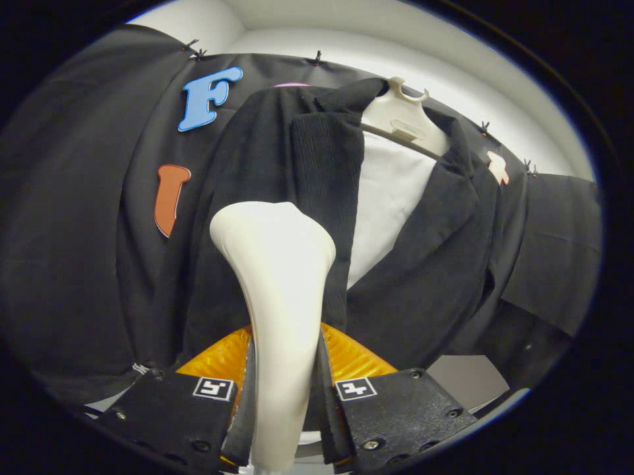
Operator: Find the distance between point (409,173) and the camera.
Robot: 197 millimetres
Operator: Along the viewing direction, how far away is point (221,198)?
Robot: 186 millimetres
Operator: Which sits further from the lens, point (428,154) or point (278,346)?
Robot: point (428,154)
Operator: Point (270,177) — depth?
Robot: 187 millimetres
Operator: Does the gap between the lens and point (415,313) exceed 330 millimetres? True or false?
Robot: false
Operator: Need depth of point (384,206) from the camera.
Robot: 193 millimetres
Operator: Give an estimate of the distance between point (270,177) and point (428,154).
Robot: 178 millimetres
